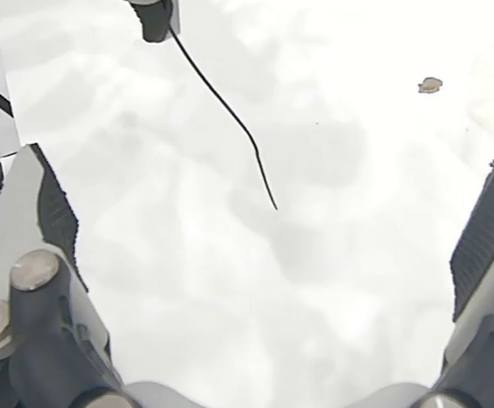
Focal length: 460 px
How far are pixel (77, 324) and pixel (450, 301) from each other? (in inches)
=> 6.8 inches.
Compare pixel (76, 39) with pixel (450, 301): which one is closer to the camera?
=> Pixel (450, 301).
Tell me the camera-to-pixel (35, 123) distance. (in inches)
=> 13.2 inches.
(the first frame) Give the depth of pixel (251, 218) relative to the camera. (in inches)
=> 10.0 inches.
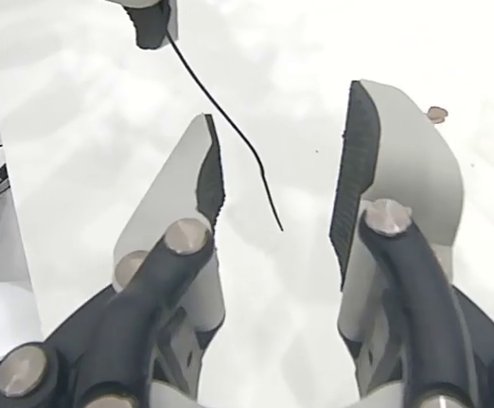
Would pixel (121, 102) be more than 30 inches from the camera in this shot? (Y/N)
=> N.
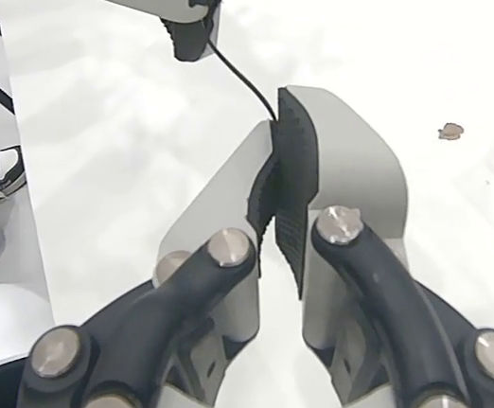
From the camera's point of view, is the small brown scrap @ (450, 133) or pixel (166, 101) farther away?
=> Pixel (166, 101).
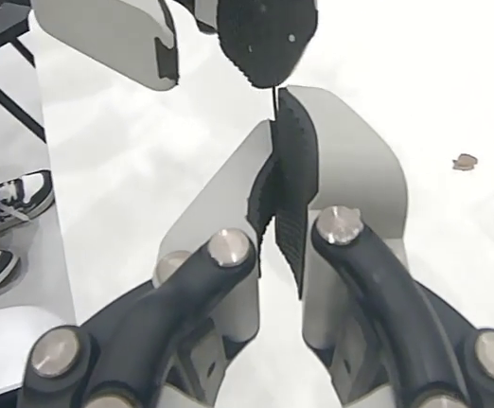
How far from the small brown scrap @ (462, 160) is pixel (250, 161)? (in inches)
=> 7.8 inches.
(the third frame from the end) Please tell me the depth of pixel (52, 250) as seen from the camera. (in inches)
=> 11.3 inches.
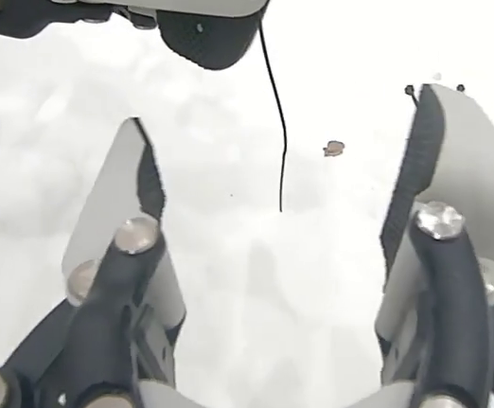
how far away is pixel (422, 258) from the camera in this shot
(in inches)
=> 3.1 inches.
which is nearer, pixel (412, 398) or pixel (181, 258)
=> Pixel (412, 398).
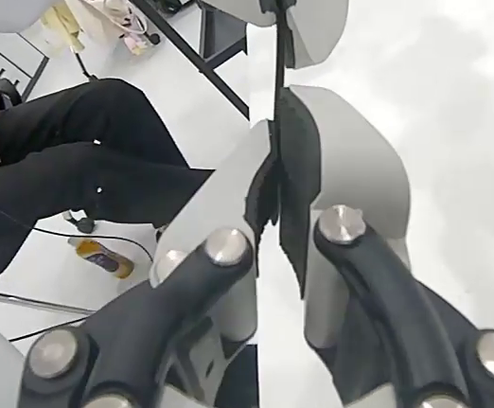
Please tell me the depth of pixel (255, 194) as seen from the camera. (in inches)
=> 3.8 inches.
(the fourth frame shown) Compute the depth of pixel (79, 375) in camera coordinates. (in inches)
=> 2.9 inches.
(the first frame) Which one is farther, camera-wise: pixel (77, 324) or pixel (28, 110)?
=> Pixel (28, 110).
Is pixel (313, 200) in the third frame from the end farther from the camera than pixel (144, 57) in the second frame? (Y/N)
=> N.
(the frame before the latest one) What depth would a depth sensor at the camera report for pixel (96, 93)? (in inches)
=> 12.9 inches.
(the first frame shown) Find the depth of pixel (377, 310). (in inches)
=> 8.5 inches.
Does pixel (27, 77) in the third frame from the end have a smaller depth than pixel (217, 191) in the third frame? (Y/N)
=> N.
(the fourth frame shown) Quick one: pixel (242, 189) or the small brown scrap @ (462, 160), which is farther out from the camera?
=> The small brown scrap @ (462, 160).
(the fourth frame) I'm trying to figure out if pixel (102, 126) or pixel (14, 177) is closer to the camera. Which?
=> Pixel (102, 126).
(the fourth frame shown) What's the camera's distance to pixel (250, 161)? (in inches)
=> 3.9 inches.
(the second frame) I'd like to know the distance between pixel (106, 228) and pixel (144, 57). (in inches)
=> 4.7 inches.
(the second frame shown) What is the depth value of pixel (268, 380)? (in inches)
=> 8.9 inches.
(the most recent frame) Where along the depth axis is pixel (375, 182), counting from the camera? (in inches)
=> 3.3 inches.
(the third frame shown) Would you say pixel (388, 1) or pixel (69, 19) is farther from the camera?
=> Pixel (69, 19).
